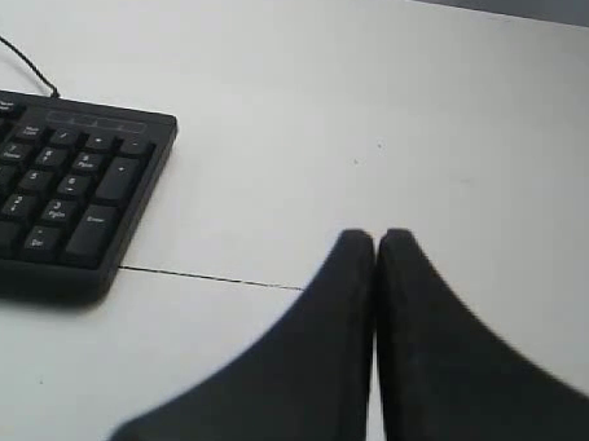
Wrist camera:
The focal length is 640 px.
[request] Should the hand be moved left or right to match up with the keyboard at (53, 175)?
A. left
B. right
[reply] A. left
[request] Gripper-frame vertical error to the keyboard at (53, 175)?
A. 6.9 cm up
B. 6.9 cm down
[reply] B. 6.9 cm down
